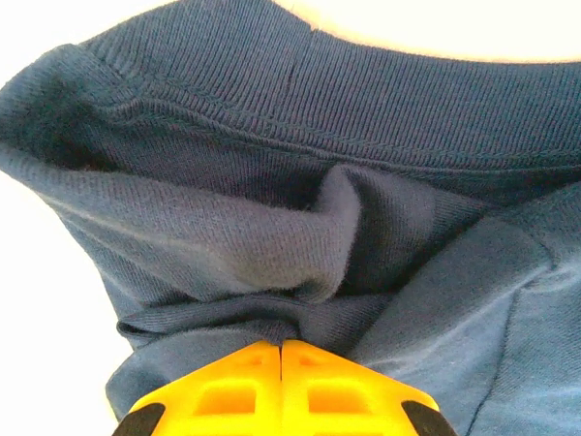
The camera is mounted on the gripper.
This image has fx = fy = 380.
<question>Under 50 millimeters from the camera, the spot at (401, 4)?</question>
<answer>No</answer>
<question>how far away is the spot at (407, 179) from the camera in this shot
Use a full sentence.</question>
<answer>Seen from the camera, the spot at (407, 179) lies at a depth of 82 millimeters.</answer>
<question>How far would I have to move to get from the spot at (142, 82) to the spot at (507, 46) in a straight line? Use a full sentence.</question>
<answer>The 3D distance between the spot at (142, 82) and the spot at (507, 46) comes to 71 millimeters.</answer>
<question>I'm wondering how far the spot at (360, 186) is from the spot at (407, 179). Use a full sentence.</question>
<answer>As the crow flies, the spot at (407, 179) to the spot at (360, 186) is 10 millimeters.</answer>
<question>Give me the range from the camera to the spot at (360, 186). Use a full sentence.</question>
<answer>The spot at (360, 186) sits 81 millimeters from the camera.</answer>
